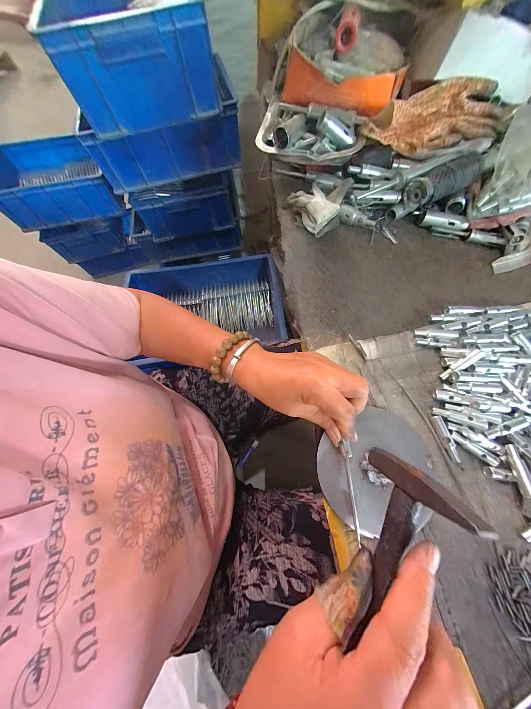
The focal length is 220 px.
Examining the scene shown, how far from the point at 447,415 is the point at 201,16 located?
743mm

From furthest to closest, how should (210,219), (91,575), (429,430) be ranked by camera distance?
(210,219), (429,430), (91,575)

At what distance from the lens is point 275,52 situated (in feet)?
1.398

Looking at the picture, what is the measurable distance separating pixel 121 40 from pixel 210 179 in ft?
0.943

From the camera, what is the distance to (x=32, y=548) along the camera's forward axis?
140 mm

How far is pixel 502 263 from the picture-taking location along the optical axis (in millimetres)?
351

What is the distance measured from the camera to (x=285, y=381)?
232 millimetres

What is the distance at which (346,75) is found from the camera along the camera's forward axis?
337 millimetres

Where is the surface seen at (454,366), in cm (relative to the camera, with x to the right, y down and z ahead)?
(23.8, 1.5, 28.2)

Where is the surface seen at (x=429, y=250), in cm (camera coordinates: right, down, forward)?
(27.2, -17.2, 37.1)

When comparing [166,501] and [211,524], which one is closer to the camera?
[166,501]

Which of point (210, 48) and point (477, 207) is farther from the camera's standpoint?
point (210, 48)

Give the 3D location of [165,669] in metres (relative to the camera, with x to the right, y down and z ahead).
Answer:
(-0.254, 0.803, 0.571)

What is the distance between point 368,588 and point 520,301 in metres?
0.434

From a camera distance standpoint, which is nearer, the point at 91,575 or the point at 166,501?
the point at 91,575

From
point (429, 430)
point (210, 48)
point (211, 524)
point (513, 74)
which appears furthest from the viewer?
point (210, 48)

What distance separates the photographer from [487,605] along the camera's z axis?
0.698ft

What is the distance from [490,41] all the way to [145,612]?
0.798m

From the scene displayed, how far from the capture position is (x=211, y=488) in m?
0.325

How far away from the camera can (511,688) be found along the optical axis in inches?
7.50

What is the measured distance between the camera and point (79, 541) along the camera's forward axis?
0.531 feet

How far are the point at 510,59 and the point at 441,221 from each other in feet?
0.811

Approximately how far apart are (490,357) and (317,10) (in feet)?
1.969
